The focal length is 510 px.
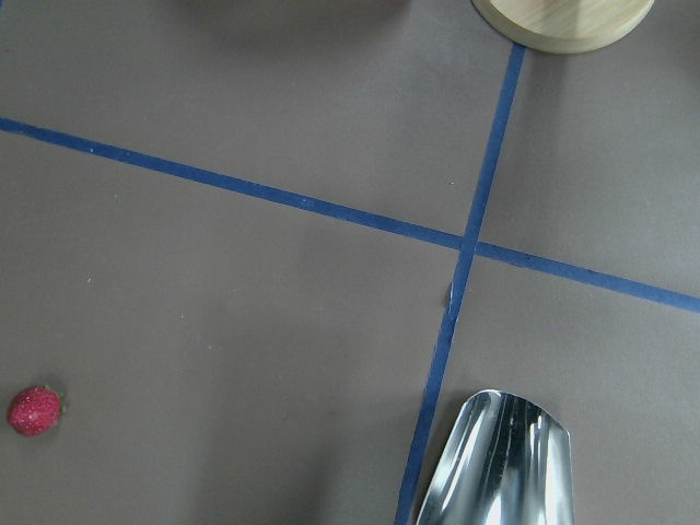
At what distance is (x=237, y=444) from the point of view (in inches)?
13.74

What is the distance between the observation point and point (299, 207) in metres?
0.37

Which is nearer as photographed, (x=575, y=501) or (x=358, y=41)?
(x=575, y=501)

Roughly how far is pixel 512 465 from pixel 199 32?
38.4cm

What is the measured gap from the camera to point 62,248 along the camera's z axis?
1.213 feet

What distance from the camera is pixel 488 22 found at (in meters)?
0.38

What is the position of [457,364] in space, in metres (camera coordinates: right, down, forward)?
(0.074, 0.072, 0.352)

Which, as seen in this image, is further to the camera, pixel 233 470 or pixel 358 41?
pixel 358 41

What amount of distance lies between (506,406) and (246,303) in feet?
0.63

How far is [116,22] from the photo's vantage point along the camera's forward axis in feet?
1.29

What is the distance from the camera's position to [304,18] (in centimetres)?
38.9

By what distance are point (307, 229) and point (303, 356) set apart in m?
0.09

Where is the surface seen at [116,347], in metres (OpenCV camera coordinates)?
(-0.167, 0.061, 0.359)

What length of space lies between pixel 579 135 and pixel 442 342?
18.3 centimetres

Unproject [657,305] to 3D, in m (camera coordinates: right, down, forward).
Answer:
(0.215, 0.032, 0.354)

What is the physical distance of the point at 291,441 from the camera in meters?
0.35

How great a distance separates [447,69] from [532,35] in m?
0.07

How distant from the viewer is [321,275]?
363 mm

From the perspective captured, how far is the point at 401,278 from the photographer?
36.1 centimetres

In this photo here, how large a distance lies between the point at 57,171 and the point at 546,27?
0.38 m
